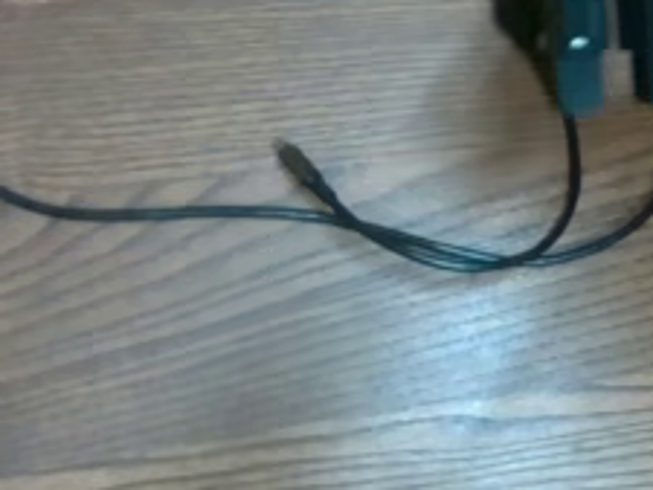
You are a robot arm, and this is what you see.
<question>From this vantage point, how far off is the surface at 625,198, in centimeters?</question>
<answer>Roughly 45.7 centimeters</answer>
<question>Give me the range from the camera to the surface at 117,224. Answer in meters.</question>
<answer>Roughly 0.464 meters</answer>
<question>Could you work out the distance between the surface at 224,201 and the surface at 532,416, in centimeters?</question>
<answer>Roughly 17.5 centimeters</answer>
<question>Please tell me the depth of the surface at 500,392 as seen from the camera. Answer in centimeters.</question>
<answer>Roughly 44.0 centimeters</answer>
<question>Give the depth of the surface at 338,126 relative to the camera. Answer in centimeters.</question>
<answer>Roughly 47.0 centimeters</answer>
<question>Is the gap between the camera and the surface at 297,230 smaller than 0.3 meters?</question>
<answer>Nope</answer>
